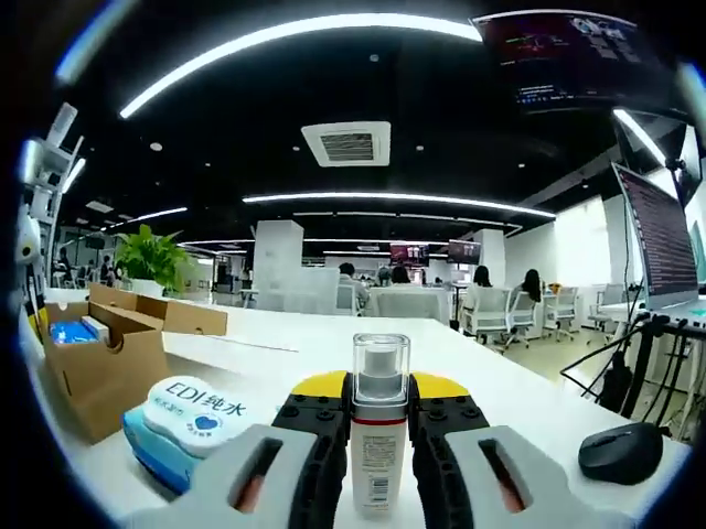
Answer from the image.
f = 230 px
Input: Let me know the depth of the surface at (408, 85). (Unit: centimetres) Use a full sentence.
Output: The surface at (408, 85) appears at a camera distance of 165.3 cm.
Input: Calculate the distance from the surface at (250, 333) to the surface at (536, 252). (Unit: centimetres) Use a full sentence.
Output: The distance from the surface at (250, 333) to the surface at (536, 252) is 581.3 cm.
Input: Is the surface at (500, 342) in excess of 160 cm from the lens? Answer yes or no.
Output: Yes
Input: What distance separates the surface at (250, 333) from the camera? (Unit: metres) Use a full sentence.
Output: The surface at (250, 333) is at a depth of 0.601 m.
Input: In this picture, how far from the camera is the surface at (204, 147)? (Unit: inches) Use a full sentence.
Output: The surface at (204, 147) lies at roughly 89.4 in from the camera.
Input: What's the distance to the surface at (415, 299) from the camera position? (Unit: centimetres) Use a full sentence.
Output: From the lens, the surface at (415, 299) is about 114.8 cm away.
